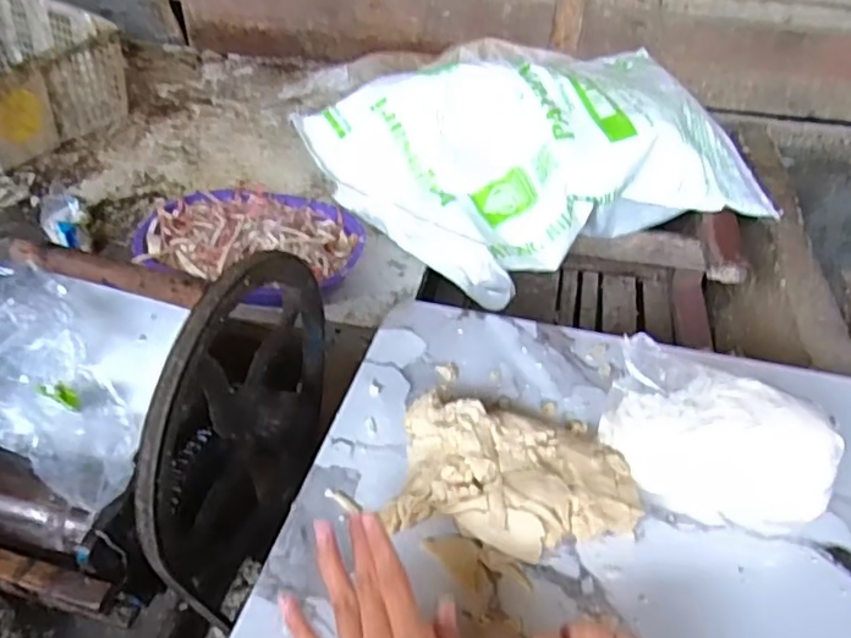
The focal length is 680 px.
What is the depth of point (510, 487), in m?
0.45
